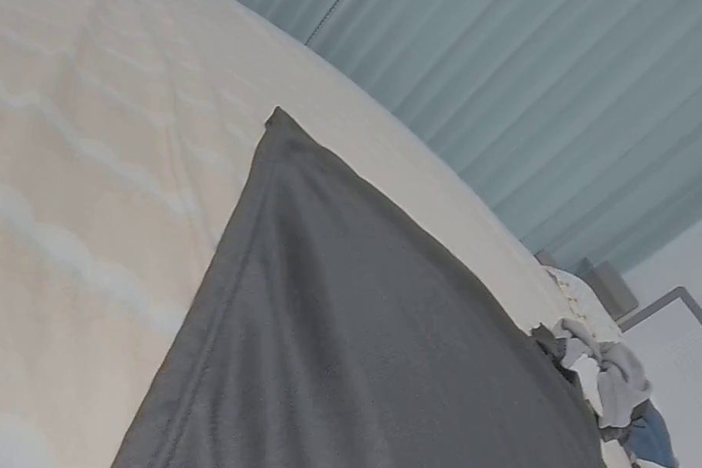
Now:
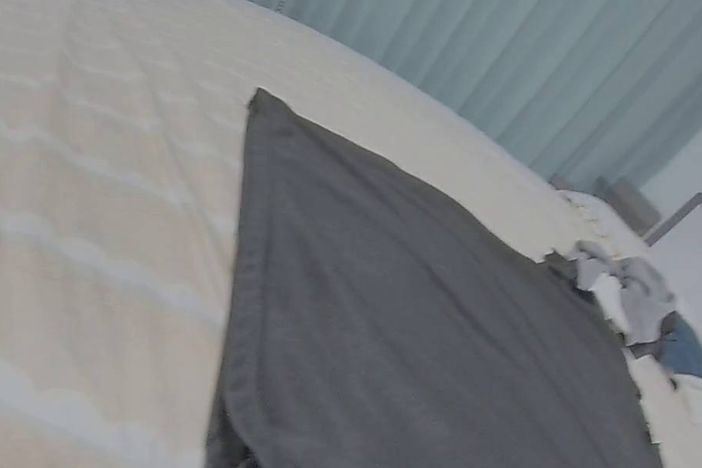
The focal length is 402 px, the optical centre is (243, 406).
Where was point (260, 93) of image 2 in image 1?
[279, 113]
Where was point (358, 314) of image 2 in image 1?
[360, 368]
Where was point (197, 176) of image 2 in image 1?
[206, 185]
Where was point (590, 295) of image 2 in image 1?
[572, 375]
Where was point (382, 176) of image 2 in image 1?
[391, 223]
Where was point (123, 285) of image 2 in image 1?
[104, 293]
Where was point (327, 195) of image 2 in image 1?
[337, 232]
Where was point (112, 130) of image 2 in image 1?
[122, 117]
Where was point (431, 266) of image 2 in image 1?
[431, 324]
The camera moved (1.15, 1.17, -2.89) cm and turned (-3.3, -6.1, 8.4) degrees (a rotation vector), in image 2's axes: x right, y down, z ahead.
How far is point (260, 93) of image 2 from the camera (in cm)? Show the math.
Match in image 1: (279, 113)
Lens distortion: too large to triangulate
Depth by eye ≈ 34.9 cm
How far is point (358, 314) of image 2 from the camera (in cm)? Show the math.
Match in image 1: (360, 368)
Lens distortion: small
With the camera's turn undone = (360, 368) rotated by (3.3, 6.1, -8.4) degrees = (400, 322)
Parallax in x = 400 − 358 = 42 px
Pixels from centre = 400 − 243 = 157 px
Depth = (focal length × move right − pixels from centre × move ahead) / parallax = (402 × 1.15 − 157 × (-2.89)) / 42 = (462.3 − (-453.73)) / 42 = 916.03 / 42 = 21.8 cm
